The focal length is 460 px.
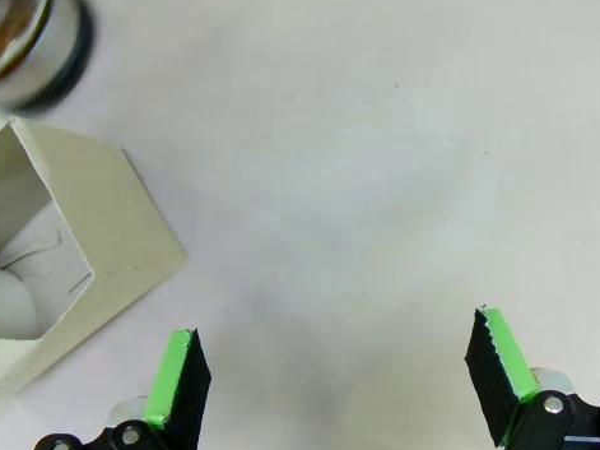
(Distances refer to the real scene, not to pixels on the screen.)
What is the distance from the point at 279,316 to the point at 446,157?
0.399 feet

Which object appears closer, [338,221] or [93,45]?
[338,221]

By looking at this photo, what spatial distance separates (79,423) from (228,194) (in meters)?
0.184

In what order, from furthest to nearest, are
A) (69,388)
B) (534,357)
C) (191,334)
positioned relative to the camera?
(69,388), (534,357), (191,334)

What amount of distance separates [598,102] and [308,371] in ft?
0.723

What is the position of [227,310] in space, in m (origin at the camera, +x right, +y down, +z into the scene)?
(-0.040, 0.047, 0.248)

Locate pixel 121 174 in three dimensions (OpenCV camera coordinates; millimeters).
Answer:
(-97, -27, 238)

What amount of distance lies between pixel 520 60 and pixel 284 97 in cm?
13.4

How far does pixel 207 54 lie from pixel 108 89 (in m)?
0.069

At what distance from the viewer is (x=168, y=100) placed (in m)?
0.259

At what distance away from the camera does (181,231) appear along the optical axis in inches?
10.01

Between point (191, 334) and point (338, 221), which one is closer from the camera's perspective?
point (191, 334)

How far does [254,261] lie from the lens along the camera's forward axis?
24.6 centimetres

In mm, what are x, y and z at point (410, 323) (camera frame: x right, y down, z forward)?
(57, 51, 231)

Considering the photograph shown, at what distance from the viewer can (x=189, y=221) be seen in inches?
9.99

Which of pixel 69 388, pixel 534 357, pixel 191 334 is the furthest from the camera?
pixel 69 388

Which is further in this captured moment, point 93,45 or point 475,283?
point 93,45

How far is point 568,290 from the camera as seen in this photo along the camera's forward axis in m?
0.216

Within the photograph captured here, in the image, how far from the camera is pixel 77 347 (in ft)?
0.869

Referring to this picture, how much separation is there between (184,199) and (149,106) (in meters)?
0.062

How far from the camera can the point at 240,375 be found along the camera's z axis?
245mm

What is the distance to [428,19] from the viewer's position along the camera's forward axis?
0.769ft

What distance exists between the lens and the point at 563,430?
0.266 ft
